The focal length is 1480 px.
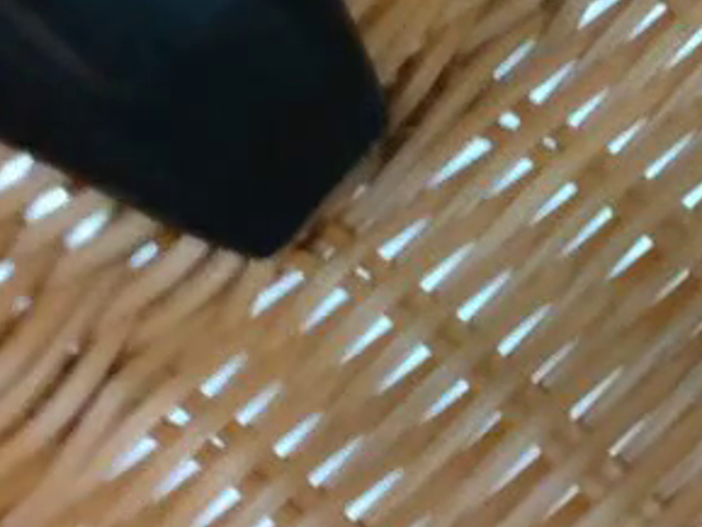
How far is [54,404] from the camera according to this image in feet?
0.480

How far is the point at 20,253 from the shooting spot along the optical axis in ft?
0.499

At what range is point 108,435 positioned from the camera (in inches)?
5.73

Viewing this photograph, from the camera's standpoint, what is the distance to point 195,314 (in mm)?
148

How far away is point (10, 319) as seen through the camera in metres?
0.150

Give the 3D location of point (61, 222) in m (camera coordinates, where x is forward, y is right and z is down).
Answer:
(0.152, -0.028, -0.004)

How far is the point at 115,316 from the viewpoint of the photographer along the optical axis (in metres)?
0.148

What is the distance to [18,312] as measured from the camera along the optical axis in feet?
0.495

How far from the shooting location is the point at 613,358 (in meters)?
0.135

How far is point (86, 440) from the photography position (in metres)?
0.145
